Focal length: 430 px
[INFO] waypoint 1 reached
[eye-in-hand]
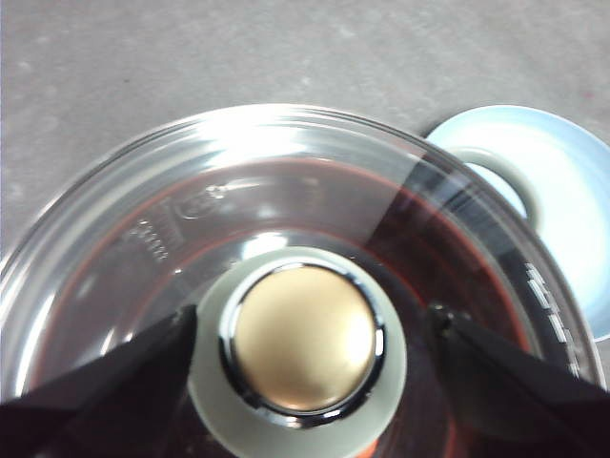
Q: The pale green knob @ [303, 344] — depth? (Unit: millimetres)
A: 115 mm
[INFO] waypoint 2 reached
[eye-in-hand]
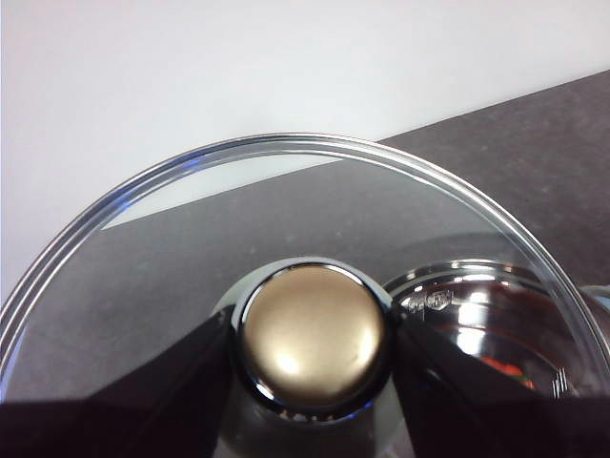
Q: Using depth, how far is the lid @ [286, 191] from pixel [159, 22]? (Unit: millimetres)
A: 347 mm
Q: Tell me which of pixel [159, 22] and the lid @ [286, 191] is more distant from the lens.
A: The lid @ [286, 191]
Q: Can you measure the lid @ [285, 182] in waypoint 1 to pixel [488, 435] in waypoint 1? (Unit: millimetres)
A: 152 mm
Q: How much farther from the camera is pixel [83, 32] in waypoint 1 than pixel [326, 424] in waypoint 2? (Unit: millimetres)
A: 299 mm
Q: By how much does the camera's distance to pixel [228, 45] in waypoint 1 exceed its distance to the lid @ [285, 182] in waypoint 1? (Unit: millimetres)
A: 189 mm
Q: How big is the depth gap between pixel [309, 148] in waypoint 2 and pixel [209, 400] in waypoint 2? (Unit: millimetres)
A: 86 mm
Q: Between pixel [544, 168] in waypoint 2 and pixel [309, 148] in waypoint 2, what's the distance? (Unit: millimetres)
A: 685 mm
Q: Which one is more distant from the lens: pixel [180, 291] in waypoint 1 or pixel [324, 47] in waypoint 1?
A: Pixel [324, 47] in waypoint 1
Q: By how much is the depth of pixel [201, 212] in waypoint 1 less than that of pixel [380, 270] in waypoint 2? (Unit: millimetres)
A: 414 mm
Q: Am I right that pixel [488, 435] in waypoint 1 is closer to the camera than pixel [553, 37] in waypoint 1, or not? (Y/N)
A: Y
